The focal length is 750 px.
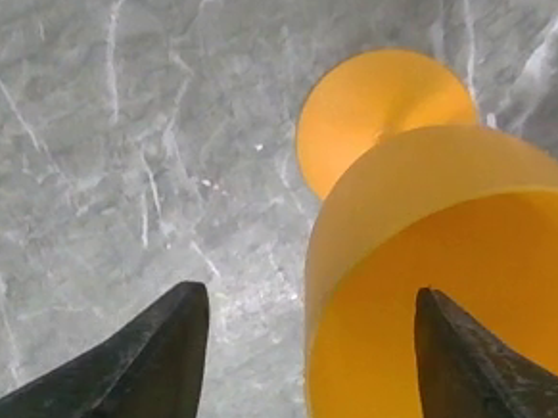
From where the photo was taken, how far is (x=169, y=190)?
12.39 inches

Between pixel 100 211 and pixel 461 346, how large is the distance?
0.228 m

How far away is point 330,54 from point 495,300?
137mm

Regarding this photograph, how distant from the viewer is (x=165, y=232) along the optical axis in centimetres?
32.2

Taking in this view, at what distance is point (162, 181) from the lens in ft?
1.028

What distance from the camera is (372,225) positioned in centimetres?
15.2

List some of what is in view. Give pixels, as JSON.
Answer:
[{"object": "upright orange wine glass", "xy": [511, 296]}]

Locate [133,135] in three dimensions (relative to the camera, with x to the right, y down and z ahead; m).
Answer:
(-0.058, -0.030, 0.306)

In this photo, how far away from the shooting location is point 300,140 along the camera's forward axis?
306mm

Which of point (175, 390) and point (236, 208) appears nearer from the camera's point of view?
point (175, 390)

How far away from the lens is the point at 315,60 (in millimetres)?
295

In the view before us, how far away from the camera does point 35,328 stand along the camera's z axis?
1.111 feet

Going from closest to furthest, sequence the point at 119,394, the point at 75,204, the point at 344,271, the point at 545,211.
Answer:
the point at 119,394 → the point at 344,271 → the point at 545,211 → the point at 75,204

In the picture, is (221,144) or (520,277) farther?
(221,144)

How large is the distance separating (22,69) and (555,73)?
0.211 meters

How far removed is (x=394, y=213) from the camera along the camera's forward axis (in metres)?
0.149

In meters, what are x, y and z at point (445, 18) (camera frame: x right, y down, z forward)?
(0.065, -0.074, 0.289)

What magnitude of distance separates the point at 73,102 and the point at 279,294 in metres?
0.118
